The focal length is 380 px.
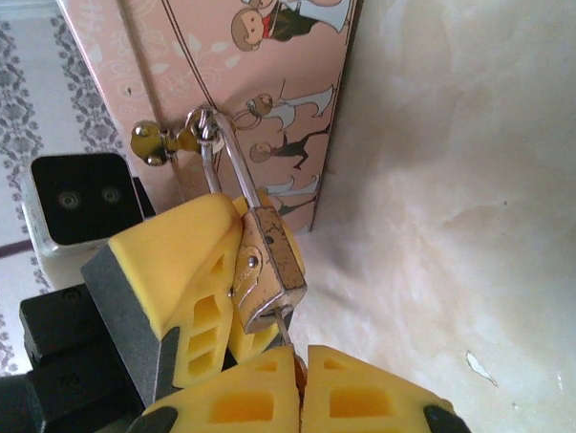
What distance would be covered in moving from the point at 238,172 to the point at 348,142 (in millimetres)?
69

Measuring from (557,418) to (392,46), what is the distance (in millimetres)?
111

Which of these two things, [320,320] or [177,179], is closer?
[177,179]

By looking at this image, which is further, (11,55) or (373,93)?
(11,55)

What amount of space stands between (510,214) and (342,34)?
0.079 metres

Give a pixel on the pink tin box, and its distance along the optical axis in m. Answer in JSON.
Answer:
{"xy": [218, 57], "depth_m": 0.115}

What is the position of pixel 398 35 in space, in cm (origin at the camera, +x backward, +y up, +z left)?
(-11.3, 5.5, -3.3)

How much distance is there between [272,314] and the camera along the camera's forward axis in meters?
0.109

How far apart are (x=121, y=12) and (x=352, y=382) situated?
3.94 inches

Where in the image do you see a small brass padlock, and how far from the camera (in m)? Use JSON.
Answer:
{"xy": [269, 263], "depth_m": 0.102}

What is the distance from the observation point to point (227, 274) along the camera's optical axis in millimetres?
108

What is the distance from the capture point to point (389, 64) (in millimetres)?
121

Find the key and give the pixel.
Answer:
(285, 327)

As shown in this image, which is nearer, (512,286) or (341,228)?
(512,286)

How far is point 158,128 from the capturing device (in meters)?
0.123

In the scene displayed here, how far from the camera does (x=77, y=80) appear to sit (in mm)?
708

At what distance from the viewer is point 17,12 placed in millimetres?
680

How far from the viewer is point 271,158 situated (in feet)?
0.543

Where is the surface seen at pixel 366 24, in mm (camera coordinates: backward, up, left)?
(-129, 66, -27)

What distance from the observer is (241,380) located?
0.238ft
